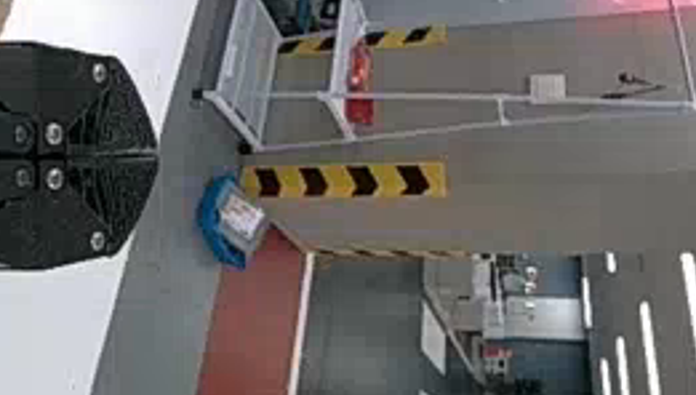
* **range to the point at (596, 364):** 12.11m
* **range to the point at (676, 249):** 2.41m
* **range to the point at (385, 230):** 2.53m
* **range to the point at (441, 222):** 2.38m
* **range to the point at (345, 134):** 2.09m
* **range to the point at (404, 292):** 5.64m
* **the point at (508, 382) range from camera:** 13.67m
